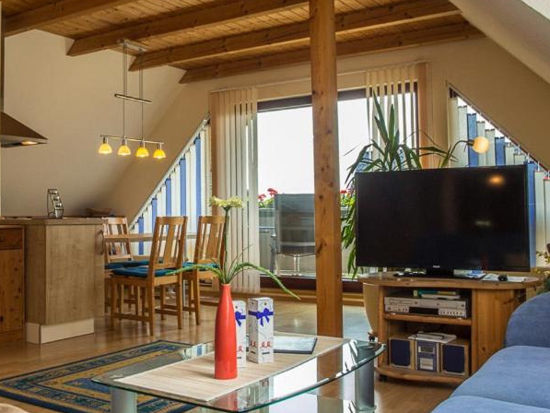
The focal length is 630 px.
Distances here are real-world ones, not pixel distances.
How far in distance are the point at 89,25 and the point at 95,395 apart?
13.9 feet

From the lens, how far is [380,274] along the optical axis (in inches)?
165

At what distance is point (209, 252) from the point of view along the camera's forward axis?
5879 mm

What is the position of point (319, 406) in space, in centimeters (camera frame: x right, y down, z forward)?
(18, 82, 267)

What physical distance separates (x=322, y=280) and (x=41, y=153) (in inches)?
174

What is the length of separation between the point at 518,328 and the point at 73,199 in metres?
6.43

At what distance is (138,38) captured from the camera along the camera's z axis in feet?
21.1

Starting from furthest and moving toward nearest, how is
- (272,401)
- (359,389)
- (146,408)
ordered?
(146,408) > (359,389) > (272,401)

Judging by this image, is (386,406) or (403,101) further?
(403,101)

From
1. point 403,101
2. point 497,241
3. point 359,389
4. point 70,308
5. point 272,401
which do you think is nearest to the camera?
point 272,401

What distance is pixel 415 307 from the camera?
391 cm

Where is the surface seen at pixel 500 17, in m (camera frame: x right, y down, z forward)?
(1.18, -1.00, 3.46)

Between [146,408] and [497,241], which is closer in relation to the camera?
[146,408]

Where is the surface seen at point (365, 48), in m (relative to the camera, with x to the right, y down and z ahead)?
(0.96, -1.71, 6.93)

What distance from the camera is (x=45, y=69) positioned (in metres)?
6.53

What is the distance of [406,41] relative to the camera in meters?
6.72

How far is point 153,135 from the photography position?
331 inches

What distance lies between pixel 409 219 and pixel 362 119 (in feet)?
11.1

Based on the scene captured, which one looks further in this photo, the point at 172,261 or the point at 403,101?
the point at 403,101

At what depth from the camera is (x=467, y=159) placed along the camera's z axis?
6.64 metres

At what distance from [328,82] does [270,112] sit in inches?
149

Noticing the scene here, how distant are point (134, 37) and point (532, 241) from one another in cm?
441

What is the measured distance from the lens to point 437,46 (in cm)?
667
